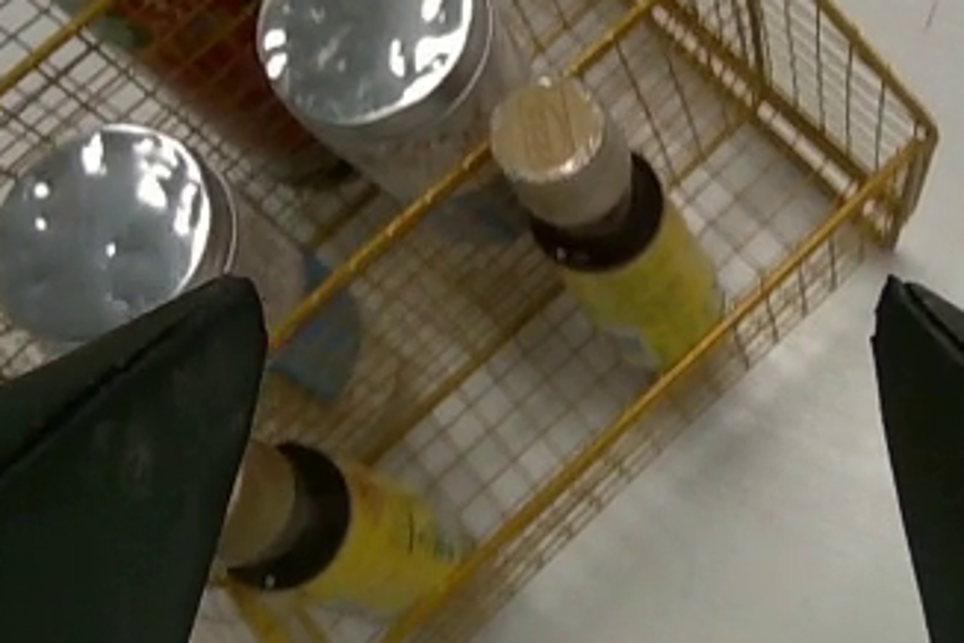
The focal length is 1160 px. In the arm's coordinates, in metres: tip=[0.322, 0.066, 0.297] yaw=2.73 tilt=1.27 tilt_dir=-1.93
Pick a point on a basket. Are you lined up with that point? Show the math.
Basket: pixel (853, 204)
Where the gripper would land if lowered vertically: (730, 518)
Offset right in the image ≈ 0.045 m
Offset up in the image ≈ 0.074 m
Image right, in the arm's axes = (cos(yaw), sin(yaw)) = (cos(2.73), sin(2.73)) = (-0.916, 0.400)
Image up, in the arm's axes = (-sin(yaw), cos(yaw)) = (-0.400, -0.916)
Move = offset right × image right + offset up × image up = 0.045 × (-0.916, 0.400) + 0.074 × (-0.400, -0.916) = (-0.071, -0.050) m
New position = tip + move = (0.322, 0.066) + (-0.071, -0.050) = (0.251, 0.016) m
Distance to move = √((-0.071)² + (-0.050)²) = 0.087 m
Lined up (within 0.02 m)? 0.087 ≥ 0.02, so no
